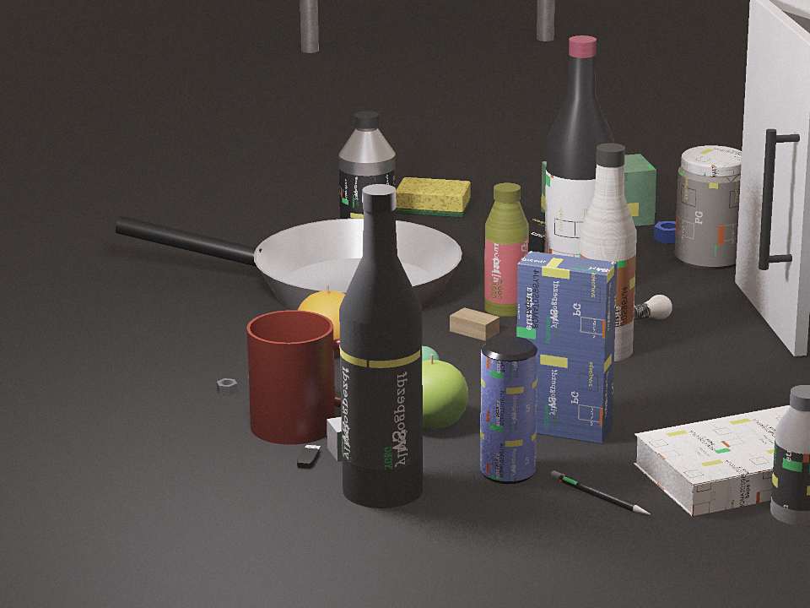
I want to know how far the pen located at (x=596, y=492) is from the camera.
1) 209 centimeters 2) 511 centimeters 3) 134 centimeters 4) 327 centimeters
1
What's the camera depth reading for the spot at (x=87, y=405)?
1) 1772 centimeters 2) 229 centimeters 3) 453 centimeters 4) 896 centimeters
2
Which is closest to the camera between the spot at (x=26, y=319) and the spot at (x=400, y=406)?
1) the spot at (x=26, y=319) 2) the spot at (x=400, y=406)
2
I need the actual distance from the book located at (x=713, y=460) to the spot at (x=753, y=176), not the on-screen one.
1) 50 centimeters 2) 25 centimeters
1
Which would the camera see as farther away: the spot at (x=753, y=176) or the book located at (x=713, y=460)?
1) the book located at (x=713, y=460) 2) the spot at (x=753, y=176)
2
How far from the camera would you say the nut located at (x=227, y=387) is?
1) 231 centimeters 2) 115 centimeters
1
